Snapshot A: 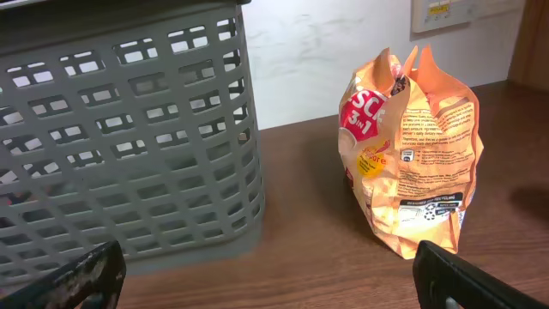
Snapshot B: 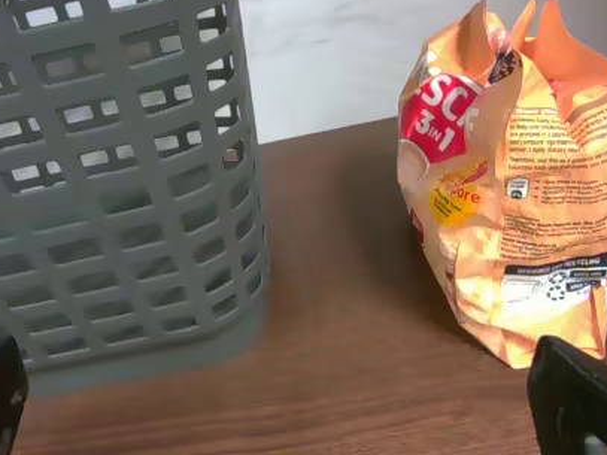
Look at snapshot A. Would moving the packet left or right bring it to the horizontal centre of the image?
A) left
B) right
A

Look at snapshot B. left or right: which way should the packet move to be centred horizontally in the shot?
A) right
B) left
B

